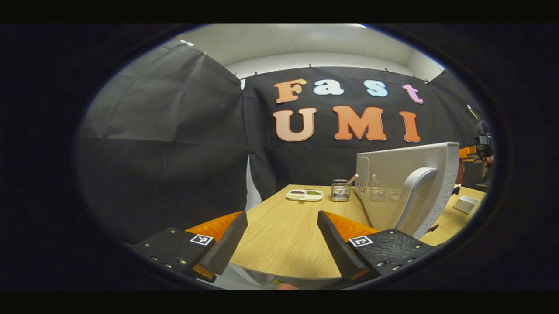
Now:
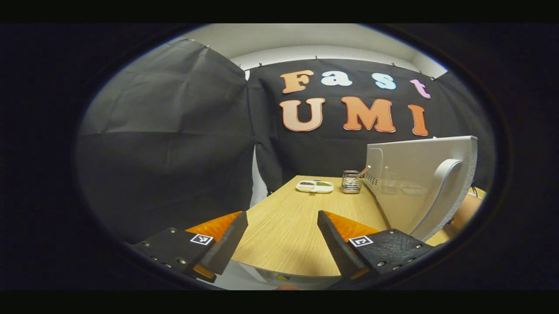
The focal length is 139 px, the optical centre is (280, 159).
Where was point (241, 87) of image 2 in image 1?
[236, 96]
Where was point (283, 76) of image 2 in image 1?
[277, 86]
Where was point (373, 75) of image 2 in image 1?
[365, 82]
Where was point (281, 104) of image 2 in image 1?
[274, 114]
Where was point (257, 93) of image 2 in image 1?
[251, 102]
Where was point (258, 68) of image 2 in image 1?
[253, 77]
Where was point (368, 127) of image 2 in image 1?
[359, 136]
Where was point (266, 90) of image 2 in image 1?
[260, 100]
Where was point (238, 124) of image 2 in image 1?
[232, 134]
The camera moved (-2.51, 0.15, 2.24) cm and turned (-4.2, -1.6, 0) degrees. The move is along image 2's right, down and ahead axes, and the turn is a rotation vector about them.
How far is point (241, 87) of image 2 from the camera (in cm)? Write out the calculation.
In image 1: (236, 96)
Lens distortion: too large to triangulate
Estimated depth ~ 98.2 cm
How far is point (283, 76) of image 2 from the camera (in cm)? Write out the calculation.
In image 1: (277, 86)
Lens distortion: too large to triangulate
Estimated depth ~ 97.1 cm
